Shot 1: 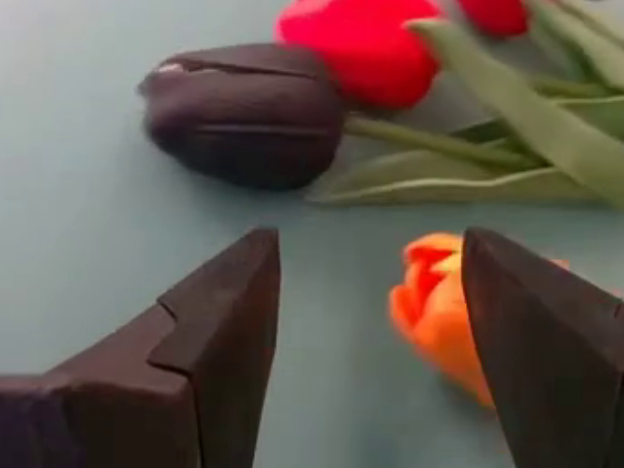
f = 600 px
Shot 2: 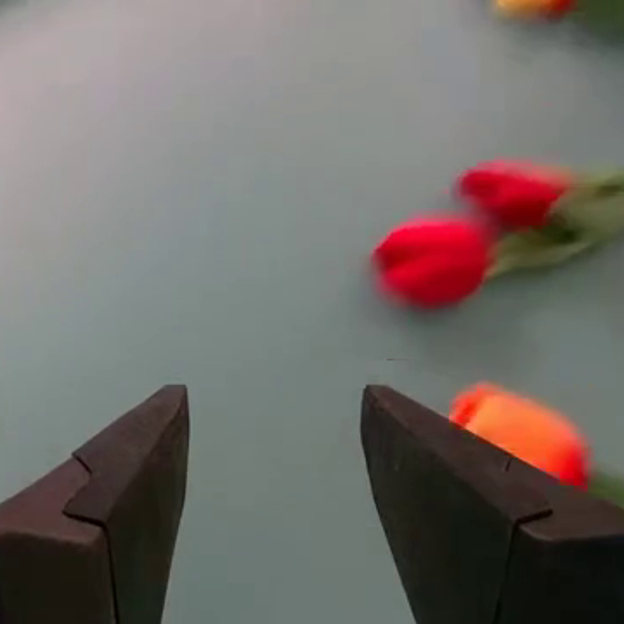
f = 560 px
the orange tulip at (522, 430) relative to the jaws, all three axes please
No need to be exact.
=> Estimate: 8 cm to the right, 4 cm down and 6 cm forward.
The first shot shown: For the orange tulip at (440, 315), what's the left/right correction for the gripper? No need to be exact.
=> Best guess: 1 cm to the right.
